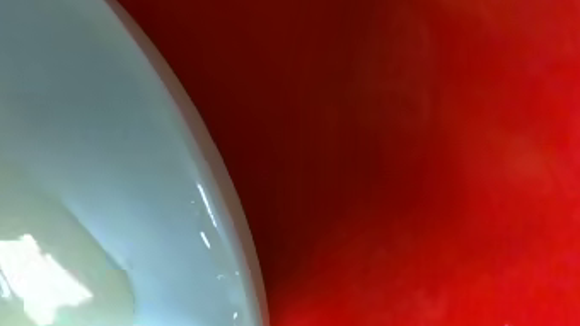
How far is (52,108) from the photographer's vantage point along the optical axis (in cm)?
10.6

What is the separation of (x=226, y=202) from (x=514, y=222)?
0.162 feet

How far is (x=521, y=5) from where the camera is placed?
0.081 m

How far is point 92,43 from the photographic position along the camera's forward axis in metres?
0.101

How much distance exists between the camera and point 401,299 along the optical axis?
0.324ft

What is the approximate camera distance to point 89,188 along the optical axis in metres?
0.109

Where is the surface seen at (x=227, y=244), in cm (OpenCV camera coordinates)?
(-1.2, 1.6, 10.5)

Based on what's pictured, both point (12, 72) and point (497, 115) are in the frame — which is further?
point (12, 72)

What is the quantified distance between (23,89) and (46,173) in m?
0.017

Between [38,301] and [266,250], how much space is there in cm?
5.7

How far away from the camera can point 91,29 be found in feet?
0.329

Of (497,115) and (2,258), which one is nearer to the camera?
(497,115)

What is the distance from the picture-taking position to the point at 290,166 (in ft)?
0.322

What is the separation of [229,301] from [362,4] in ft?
0.197

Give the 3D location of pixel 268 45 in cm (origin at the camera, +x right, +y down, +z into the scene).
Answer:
(-0.4, -2.0, 9.4)

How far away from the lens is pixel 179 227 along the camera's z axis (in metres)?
0.106

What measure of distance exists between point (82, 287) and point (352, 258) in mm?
59

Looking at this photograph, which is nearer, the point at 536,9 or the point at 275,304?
the point at 536,9

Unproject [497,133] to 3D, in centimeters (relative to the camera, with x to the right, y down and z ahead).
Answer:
(3.2, -0.4, 8.7)

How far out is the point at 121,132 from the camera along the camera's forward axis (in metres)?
0.104

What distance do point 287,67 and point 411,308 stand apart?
0.156 feet
